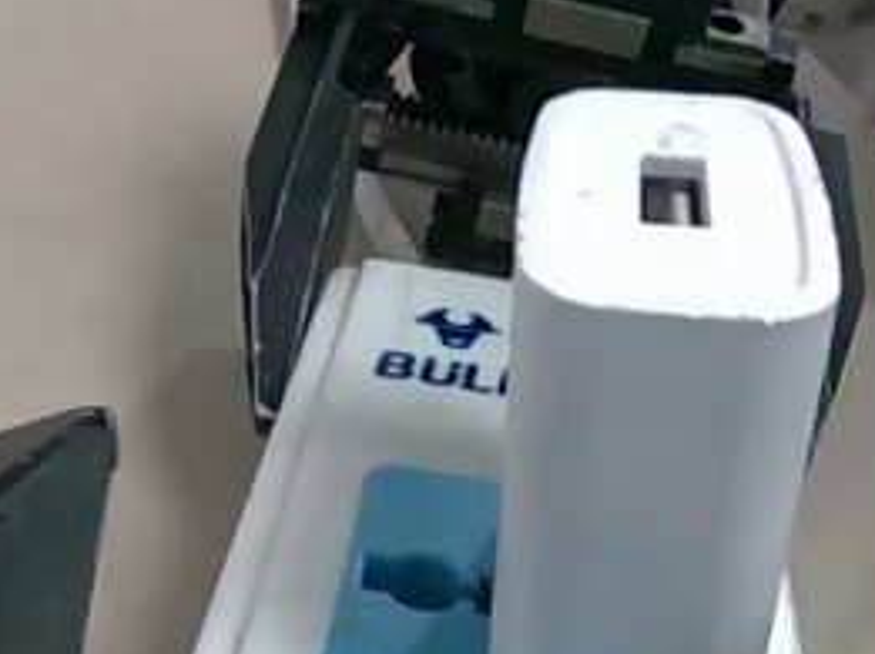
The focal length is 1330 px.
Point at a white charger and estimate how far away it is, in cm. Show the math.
Pixel: (675, 233)
Endpoints: (507, 423), (808, 443)
Apparent size = √((808 − 507)² + (443 − 423)²) = 302 px
True size ≈ 2.2 cm
Distance = focal length × true size / apparent size = 1330 × 2.2 / 302 = 9.7 cm
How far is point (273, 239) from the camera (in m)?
0.176
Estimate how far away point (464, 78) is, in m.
0.217
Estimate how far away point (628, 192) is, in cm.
10.3
